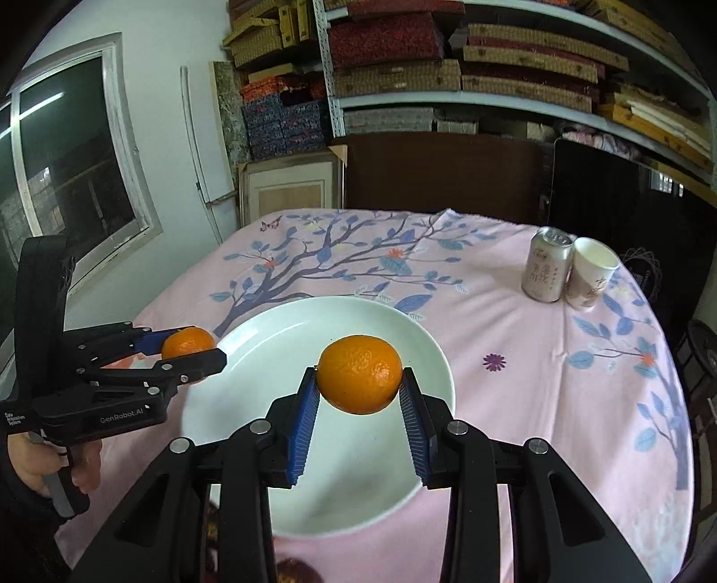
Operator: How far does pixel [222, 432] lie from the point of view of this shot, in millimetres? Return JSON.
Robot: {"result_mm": 224}
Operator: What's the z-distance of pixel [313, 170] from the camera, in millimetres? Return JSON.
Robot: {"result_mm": 1141}
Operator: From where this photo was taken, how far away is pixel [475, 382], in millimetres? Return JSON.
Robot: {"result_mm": 250}
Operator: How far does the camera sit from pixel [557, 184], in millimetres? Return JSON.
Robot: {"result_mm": 726}
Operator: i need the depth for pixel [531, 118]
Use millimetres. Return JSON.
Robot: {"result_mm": 769}
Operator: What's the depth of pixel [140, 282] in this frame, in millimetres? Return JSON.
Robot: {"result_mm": 999}
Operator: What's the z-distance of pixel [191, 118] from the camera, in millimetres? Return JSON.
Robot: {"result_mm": 954}
